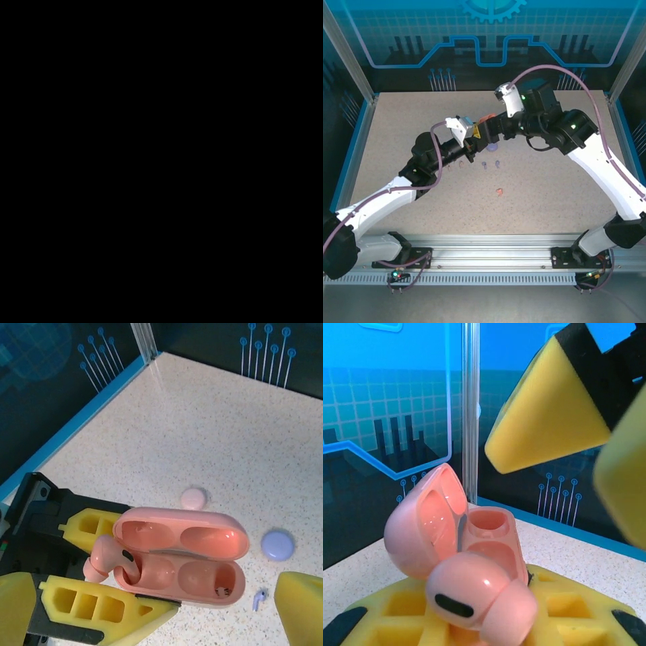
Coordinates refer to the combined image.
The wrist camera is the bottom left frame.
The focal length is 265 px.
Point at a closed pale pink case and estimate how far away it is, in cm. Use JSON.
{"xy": [193, 499], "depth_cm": 50.2}
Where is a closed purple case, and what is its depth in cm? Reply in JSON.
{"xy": [278, 544], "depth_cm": 42.0}
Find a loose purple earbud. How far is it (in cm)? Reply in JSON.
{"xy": [259, 598], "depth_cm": 40.1}
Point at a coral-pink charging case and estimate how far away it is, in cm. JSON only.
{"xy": [203, 582], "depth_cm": 12.1}
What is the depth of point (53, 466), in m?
0.678
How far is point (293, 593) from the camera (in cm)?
8.2
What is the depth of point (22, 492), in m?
0.157
